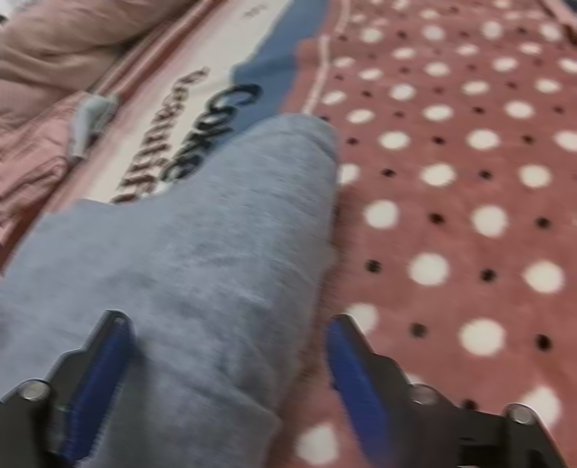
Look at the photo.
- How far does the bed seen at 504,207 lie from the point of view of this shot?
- Roughly 0.169 metres
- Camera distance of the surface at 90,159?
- Roughly 0.427 metres
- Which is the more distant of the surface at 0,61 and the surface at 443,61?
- The surface at 0,61
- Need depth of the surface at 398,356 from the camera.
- Roughly 0.150 metres
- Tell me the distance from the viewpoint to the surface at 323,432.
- Roughly 0.141 metres
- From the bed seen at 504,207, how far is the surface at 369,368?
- Roughly 0.132 metres
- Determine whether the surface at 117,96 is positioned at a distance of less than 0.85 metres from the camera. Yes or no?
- Yes
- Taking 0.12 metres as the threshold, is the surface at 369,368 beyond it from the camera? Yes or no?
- No
